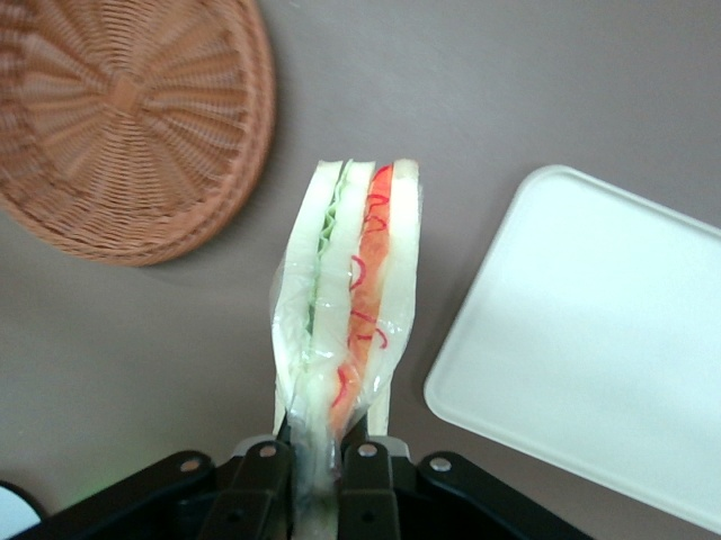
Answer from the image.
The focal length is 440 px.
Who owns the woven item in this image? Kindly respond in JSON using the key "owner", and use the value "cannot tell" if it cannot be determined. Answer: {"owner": "cannot tell"}
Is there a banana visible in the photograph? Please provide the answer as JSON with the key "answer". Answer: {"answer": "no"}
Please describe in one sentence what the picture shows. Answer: A black gripper holds a wrapped sandwich above a grey surface, with a round brown wicker basket at the upper left and a white rectangular tray at the right.
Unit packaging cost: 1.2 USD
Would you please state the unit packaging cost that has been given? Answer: The unit packaging cost is 1.2 USD.
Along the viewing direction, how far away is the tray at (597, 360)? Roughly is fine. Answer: 42 centimetres.
